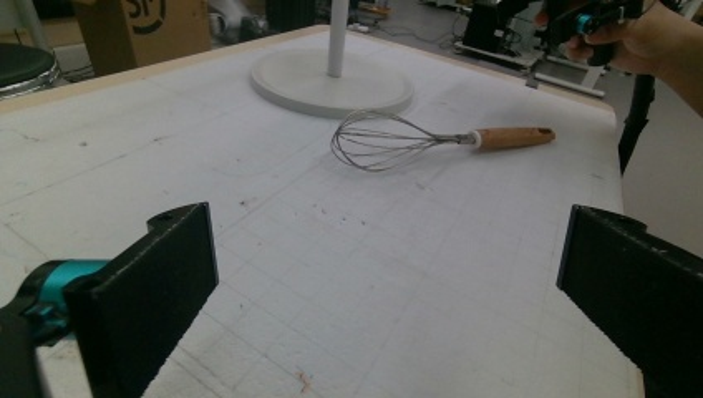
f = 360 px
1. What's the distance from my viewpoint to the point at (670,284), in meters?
0.062 m
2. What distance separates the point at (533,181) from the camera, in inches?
13.6 in
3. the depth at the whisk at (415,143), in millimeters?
374 mm
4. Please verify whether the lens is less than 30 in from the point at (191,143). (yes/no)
yes
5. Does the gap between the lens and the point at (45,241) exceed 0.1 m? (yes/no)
yes
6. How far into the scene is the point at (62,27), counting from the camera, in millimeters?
2002 mm
